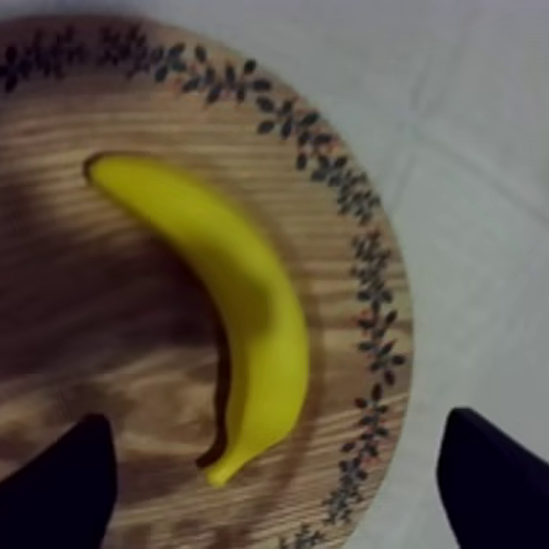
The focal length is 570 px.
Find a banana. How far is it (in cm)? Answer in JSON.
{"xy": [200, 222], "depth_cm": 23.9}
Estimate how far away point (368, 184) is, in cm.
27.5
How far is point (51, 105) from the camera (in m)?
0.226
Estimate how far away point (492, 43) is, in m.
0.316
